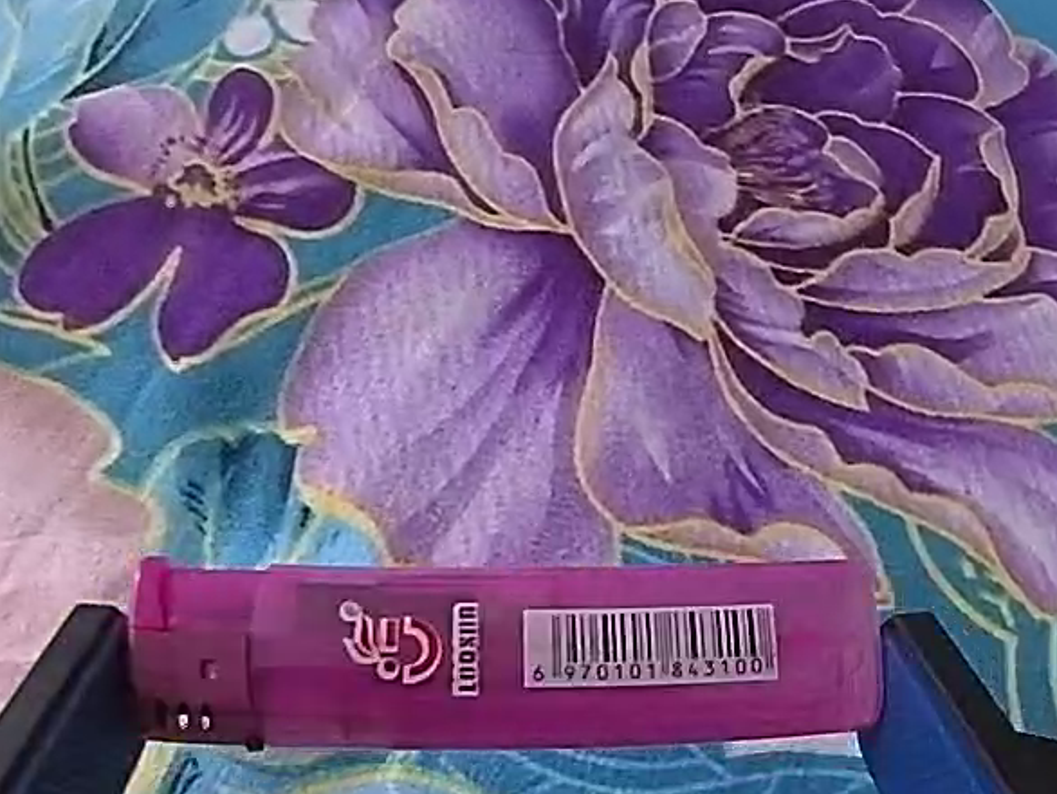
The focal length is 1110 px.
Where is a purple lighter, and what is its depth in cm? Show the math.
Location: (707, 646)
Endpoints: (504, 746), (505, 569)
Span in pixels = √((505 - 504)² + (746 - 569)²) = 177 px
Physical span ≈ 1.8 cm
Depth = focal length · physical span / span in pixels = 1110 · 1.8 / 177 = 11.3 cm
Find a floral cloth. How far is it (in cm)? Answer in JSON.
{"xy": [257, 127], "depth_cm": 22.5}
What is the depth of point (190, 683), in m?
0.106
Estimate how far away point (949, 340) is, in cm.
19.8
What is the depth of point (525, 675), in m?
0.107
